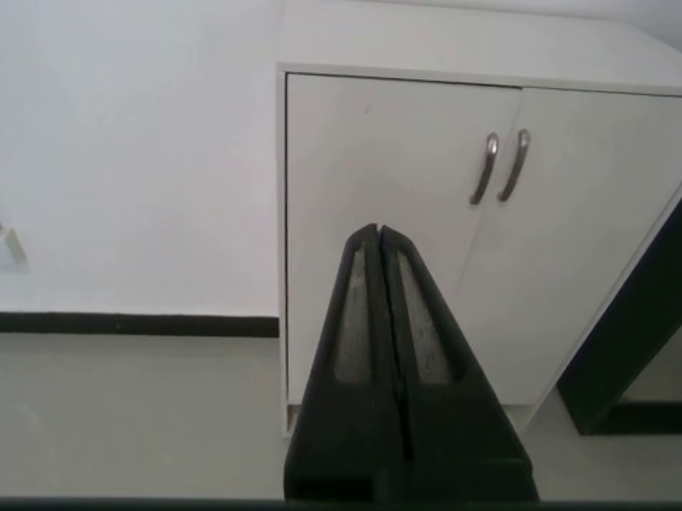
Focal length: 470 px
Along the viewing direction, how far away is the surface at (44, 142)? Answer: 76.6 cm
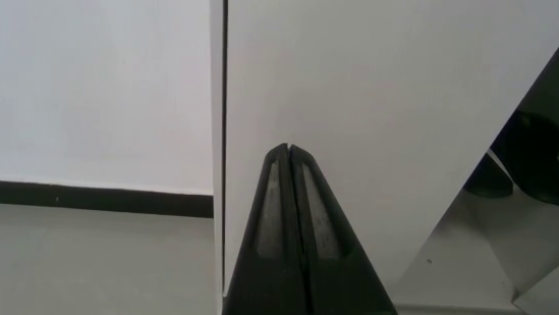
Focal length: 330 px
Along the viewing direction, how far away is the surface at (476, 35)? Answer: 23.3 cm
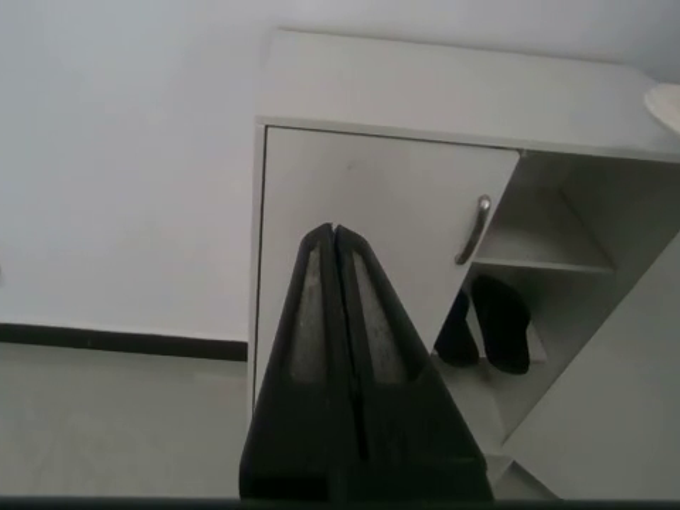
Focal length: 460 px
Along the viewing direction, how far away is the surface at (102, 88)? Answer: 64.7 cm
